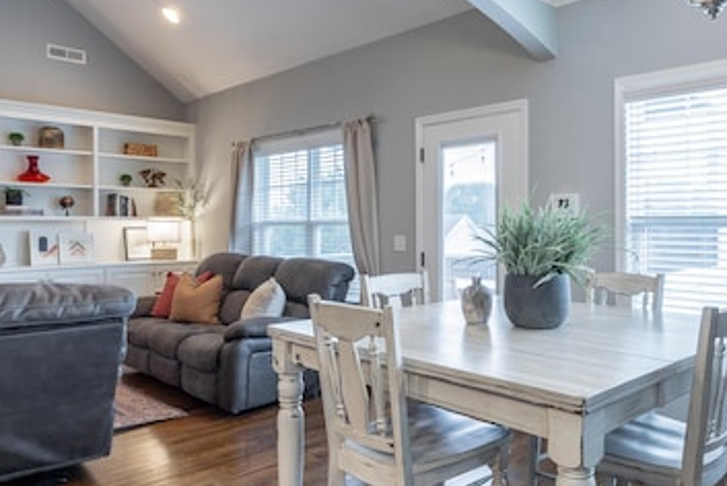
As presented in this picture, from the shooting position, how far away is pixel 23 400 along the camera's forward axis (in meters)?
2.96

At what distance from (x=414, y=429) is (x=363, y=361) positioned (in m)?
0.30

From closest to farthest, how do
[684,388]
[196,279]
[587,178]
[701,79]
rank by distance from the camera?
[684,388]
[701,79]
[587,178]
[196,279]

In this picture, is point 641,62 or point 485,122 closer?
point 641,62

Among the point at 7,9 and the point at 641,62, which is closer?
the point at 641,62

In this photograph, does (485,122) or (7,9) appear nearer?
(485,122)

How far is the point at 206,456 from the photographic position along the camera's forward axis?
347 cm

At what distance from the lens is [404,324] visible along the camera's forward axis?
2396mm

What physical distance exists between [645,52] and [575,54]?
453 mm

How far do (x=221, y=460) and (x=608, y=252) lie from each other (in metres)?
2.38

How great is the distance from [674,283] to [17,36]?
638cm

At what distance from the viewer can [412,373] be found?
1787mm

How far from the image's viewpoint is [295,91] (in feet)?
18.5

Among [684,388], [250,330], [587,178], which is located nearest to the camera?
[684,388]

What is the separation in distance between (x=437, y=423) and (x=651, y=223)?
72.7 inches

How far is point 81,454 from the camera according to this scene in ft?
10.4

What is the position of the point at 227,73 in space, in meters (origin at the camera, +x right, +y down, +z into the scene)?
(-1.32, -1.73, 6.34)

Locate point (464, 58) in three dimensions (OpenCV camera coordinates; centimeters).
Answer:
(71, -128, 408)

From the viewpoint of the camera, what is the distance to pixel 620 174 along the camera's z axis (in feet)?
10.6

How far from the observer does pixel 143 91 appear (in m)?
7.10

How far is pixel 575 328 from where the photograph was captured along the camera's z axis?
2.18 metres

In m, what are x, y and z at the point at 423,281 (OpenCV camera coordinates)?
(0.30, 0.18, 2.89)

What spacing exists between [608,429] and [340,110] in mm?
4094
